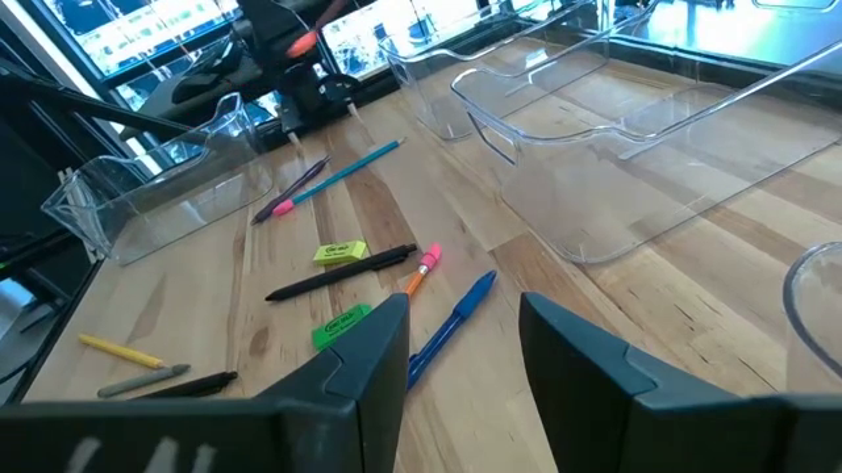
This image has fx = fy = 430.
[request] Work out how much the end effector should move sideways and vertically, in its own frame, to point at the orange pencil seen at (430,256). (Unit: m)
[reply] 0.010 m left, 0.081 m down
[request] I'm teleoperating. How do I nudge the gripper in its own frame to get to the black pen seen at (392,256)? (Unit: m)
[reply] 0.042 m left, 0.088 m down, 0.239 m forward
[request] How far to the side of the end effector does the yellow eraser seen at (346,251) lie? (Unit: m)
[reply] 0.087 m left
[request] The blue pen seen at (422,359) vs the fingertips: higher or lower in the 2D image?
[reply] lower
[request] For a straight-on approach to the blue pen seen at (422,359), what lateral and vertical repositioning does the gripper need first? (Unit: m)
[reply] 0.015 m left, 0.113 m down
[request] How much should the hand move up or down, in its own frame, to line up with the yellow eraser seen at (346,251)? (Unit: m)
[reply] 0.095 m down
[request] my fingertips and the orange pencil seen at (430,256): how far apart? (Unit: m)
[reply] 0.237 m
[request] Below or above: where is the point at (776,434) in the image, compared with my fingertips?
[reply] below
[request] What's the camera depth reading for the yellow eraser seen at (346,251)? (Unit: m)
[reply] 0.393 m
